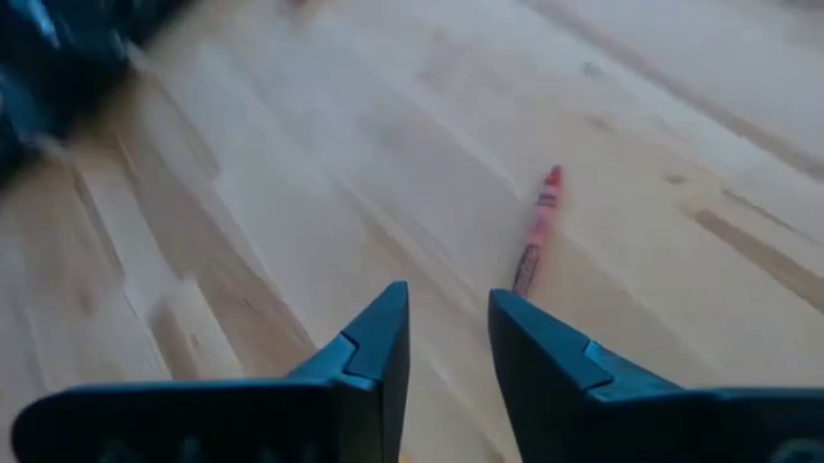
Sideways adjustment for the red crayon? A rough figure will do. right by 0.05 meters
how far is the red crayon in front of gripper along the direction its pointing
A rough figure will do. approx. 0.11 meters
